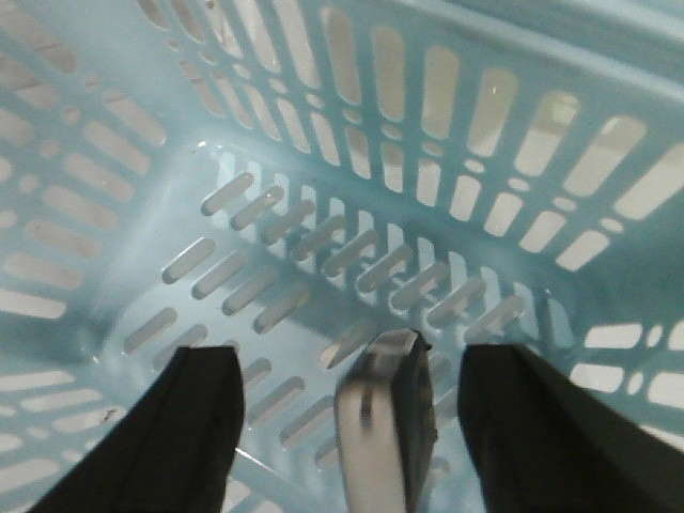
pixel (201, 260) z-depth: 31.8 cm
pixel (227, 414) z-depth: 9.8 cm
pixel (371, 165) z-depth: 27.2 cm
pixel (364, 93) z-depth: 20.8 cm
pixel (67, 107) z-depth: 24.4 cm
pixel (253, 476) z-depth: 28.3 cm
